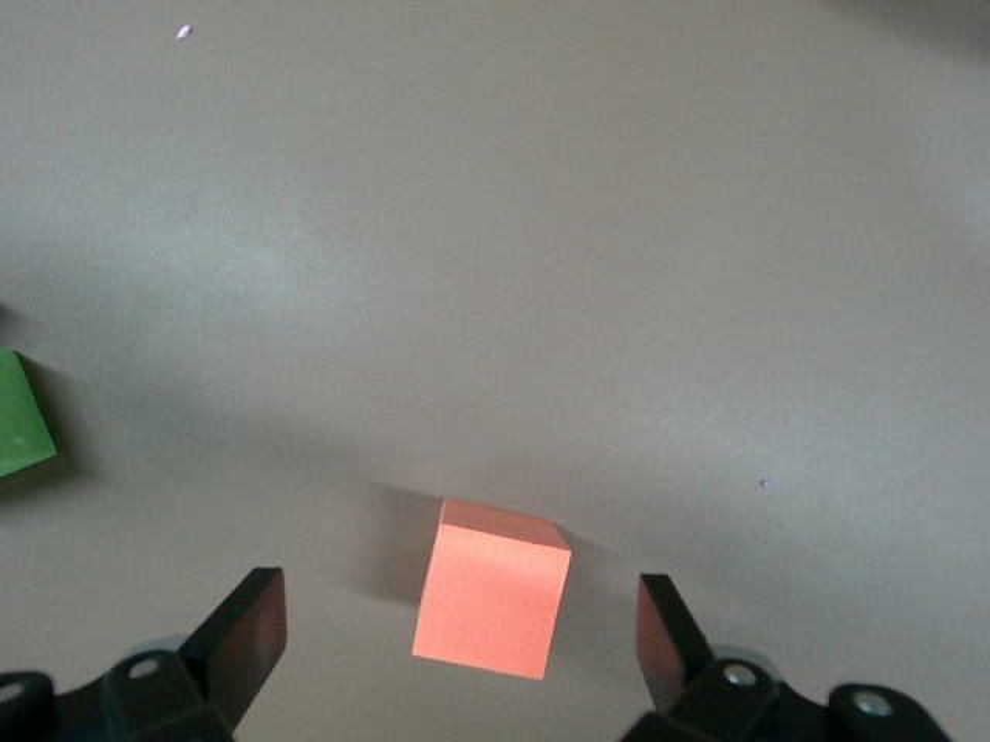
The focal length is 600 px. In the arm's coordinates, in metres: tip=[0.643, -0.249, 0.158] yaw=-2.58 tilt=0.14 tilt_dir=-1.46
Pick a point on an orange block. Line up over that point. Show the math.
Orange block: pixel (500, 563)
Going straight down, the gripper lands at: (463, 526)
Offset right in the image: about 0.015 m
Offset up in the image: about -0.017 m
Image right, in the arm's axes = (cos(yaw), sin(yaw)) = (cos(-2.58), sin(-2.58)) = (-0.846, -0.533)
Image up, in the arm's axes = (-sin(yaw), cos(yaw)) = (0.533, -0.846)
Move = offset right * image right + offset up * image up = 0.015 * (-0.846, -0.533) + (-0.017) * (0.533, -0.846) = (-0.022, 0.006) m
Goal = tip + move = (0.643, -0.249) + (-0.022, 0.006) = (0.621, -0.243) m
Length of the move = sqrt((-0.022)^2 + 0.006^2) = 0.023 m
Lined up before the move (within 0.02 m)? 0.023 >= 0.02, so no
